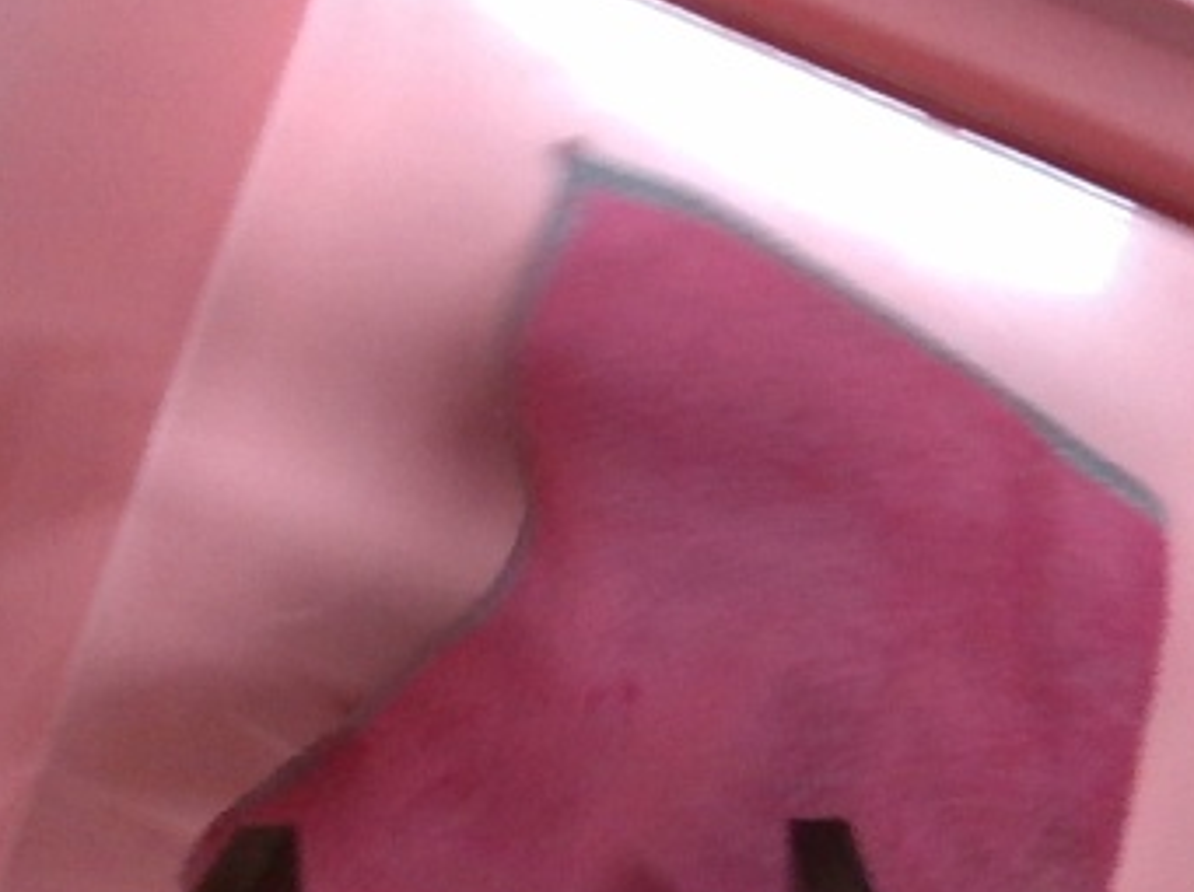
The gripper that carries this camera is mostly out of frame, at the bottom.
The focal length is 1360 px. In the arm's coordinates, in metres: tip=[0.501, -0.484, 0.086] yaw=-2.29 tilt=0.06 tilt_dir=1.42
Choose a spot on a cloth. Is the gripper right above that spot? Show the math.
Cloth: at (873, 589)
Spot straight below the gripper: (593, 647)
Gap right in the image ~ 0.050 m
Gap up in the image ~ 0.011 m
Image right, in the arm's axes = (cos(yaw), sin(yaw)) = (cos(-2.29), sin(-2.29)) = (-0.659, -0.752)
Image up, in the arm's axes = (-sin(yaw), cos(yaw)) = (0.752, -0.659)
Move = gap right * image right + gap up * image up = 0.050 * (-0.659, -0.752) + 0.011 * (0.752, -0.659) = (-0.025, -0.045) m
Goal = tip + move = (0.501, -0.484) + (-0.025, -0.045) = (0.476, -0.529) m
Length of the move = sqrt((-0.025)**2 + (-0.045)**2) = 0.051 m
Lined up (within 0.02 m)? 0.051 >= 0.02, so no
